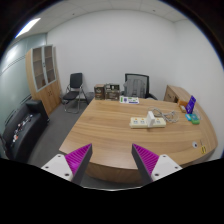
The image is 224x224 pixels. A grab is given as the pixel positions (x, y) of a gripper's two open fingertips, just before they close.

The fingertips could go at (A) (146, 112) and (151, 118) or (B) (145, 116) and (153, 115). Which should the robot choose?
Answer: B

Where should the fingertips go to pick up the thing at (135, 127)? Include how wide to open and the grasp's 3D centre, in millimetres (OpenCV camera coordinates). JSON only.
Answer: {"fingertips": [[144, 116], [155, 119]], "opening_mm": 77, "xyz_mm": [242, 40, 525]}

